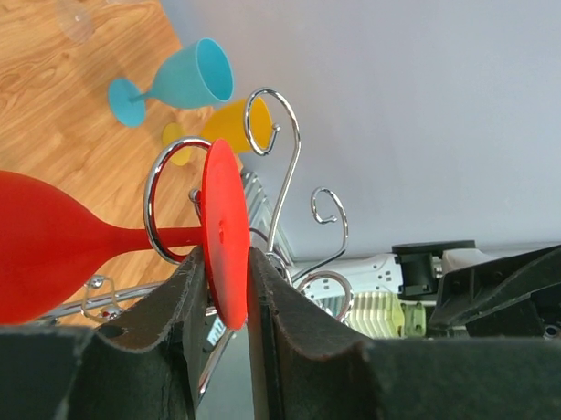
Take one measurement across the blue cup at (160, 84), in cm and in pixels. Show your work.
True size ≈ 18.5 cm
Edges: (109, 98), (231, 66)
Apparent size = √((231 − 109)² + (98 − 66)²) = 126 px
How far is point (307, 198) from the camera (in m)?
0.915
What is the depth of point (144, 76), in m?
0.642
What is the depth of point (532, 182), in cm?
71.4
